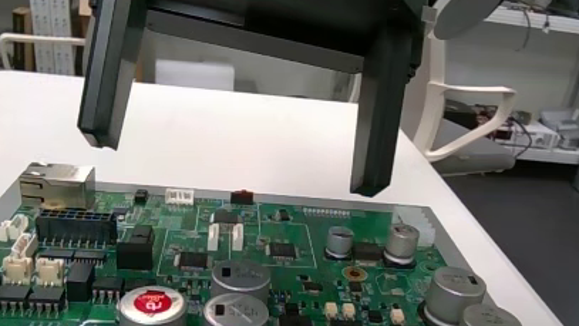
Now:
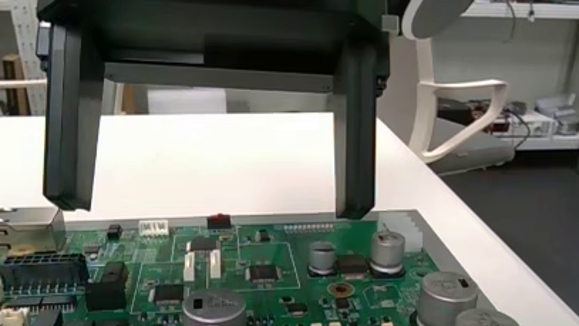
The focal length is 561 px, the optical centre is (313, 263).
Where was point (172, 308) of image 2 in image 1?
[196, 274]
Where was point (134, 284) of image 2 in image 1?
[160, 248]
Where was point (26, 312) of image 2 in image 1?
[61, 263]
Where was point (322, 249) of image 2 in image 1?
[340, 234]
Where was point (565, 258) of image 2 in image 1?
[552, 271]
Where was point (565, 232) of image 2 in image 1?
[555, 246]
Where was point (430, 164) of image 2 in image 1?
[433, 163]
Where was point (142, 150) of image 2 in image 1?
[152, 118]
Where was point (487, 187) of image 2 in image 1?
[483, 192]
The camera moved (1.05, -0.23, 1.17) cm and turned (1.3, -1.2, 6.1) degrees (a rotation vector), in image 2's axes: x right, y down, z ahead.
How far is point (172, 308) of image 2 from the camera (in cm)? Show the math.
Match in image 1: (196, 274)
Lens distortion: small
Corrected for the turn = (196, 274) rotated by (-1.3, 1.2, -6.1) degrees = (211, 298)
Parallax in x = 211 − 172 = 39 px
Pixels from centre = 211 − 313 = -102 px
Depth = (focal length × move right − pixels from centre × move ahead) ÷ parallax = (561 × 1.05 − (-102) × 1.17) ÷ 39 = (589.05 − (-119.34)) ÷ 39 = 708.39 ÷ 39 = 18.2 cm
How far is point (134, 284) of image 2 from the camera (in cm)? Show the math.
Match in image 1: (160, 248)
Lens distortion: small
Corrected for the turn = (160, 248) rotated by (-1.3, 1.2, -6.1) degrees = (172, 276)
Parallax in x = 172 − 134 = 38 px
Pixels from centre = 172 − 313 = -141 px
Depth = (focal length × move right − pixels from centre × move ahead) ÷ parallax = (561 × 1.05 − (-141) × 1.17) ÷ 38 = (589.05 − (-164.97)) ÷ 38 = 754.02 ÷ 38 = 19.8 cm
